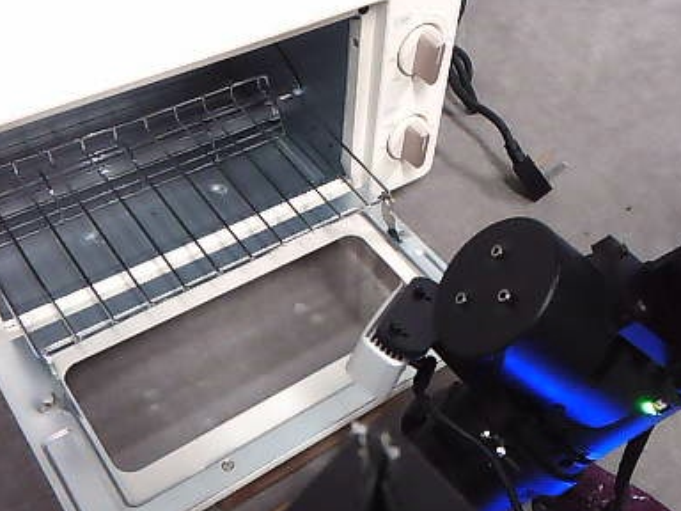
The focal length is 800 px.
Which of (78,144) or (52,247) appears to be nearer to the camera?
(52,247)

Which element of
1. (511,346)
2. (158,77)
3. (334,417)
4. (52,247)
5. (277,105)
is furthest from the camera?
(277,105)

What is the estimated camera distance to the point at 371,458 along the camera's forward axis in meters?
0.114

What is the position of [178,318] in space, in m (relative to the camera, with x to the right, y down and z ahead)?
(-0.114, 0.045, 0.574)

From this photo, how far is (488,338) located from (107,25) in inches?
11.05

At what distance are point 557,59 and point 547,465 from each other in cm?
57.2

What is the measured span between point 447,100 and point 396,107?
0.669ft

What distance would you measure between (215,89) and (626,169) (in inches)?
14.15

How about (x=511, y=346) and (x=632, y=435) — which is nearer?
(x=511, y=346)

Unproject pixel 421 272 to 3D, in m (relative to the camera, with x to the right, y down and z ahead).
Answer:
(0.057, 0.012, 0.561)

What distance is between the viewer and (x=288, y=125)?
65.5 centimetres

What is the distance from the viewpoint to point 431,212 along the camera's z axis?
2.161 feet

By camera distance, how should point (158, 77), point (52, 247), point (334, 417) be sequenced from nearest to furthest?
1. point (158, 77)
2. point (334, 417)
3. point (52, 247)

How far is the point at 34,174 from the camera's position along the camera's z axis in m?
0.590

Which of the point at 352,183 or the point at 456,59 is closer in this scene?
the point at 352,183

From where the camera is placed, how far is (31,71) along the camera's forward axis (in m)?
0.420

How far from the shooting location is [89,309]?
20.68 inches

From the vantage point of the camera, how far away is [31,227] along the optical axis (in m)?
0.570

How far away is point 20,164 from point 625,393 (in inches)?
17.82

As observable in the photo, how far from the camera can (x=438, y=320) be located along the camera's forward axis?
327 mm

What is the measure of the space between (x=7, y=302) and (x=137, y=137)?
0.185m

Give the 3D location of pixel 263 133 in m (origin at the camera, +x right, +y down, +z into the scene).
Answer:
(-0.062, -0.098, 0.659)

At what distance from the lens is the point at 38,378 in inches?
19.25
